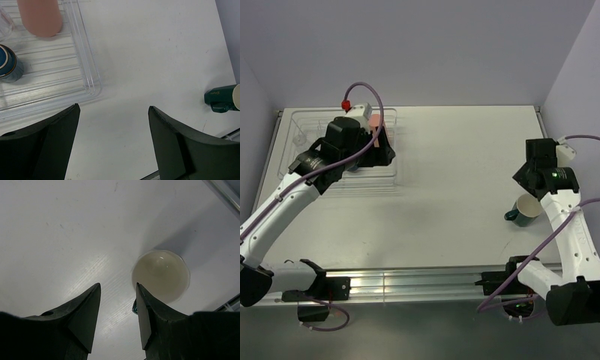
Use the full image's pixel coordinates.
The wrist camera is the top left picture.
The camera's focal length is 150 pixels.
How far to the side of the end effector does the salmon-pink plastic tumbler at [39, 17] lie? I need it in cm. 15.4 centimetres left.
What's the distance from the claw tips to the small dark navy mug at [7, 69]? I need it in cm. 23.3 centimetres.
what's the forward distance to the salmon-pink plastic tumbler at [39, 17] from the fingertips along the gripper's pointing direction
I need it in cm. 21.0 centimetres.
